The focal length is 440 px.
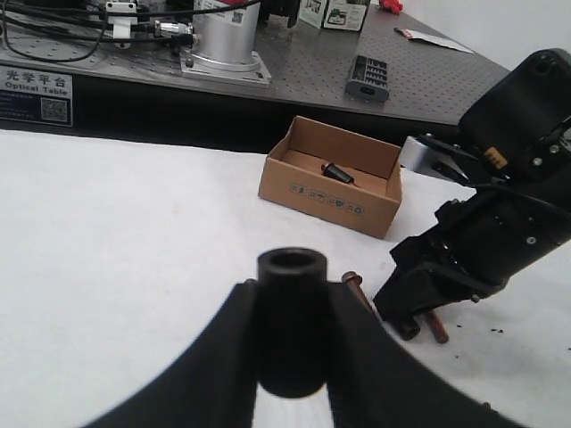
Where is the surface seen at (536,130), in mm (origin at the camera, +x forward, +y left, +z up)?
(278, -157, 40)

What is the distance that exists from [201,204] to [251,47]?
0.310 meters

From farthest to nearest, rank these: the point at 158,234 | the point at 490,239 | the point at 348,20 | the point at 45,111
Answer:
the point at 348,20, the point at 45,111, the point at 158,234, the point at 490,239

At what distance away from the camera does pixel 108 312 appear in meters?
0.322

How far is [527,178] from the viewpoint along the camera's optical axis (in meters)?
0.291

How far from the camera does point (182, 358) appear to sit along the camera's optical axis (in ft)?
0.263

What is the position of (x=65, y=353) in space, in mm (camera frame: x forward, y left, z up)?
(287, 142, -103)

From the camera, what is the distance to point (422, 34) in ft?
4.442

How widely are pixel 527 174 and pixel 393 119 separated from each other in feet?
1.284

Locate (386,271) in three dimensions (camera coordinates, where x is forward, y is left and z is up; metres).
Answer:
(0.436, -0.099, -0.076)

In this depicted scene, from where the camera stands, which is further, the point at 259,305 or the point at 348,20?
the point at 348,20

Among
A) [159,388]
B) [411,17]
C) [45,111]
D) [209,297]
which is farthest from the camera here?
[411,17]

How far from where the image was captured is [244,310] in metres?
0.098

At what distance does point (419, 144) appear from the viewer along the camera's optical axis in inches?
13.31

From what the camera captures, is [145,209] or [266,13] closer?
[145,209]

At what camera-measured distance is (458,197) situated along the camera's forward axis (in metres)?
0.610

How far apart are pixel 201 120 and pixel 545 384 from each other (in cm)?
48.5

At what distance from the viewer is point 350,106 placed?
25.81 inches

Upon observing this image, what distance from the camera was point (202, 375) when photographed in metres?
0.074

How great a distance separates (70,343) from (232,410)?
26.9 cm

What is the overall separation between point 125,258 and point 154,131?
277 mm

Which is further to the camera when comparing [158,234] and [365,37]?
[365,37]

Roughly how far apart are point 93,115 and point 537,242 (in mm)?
524
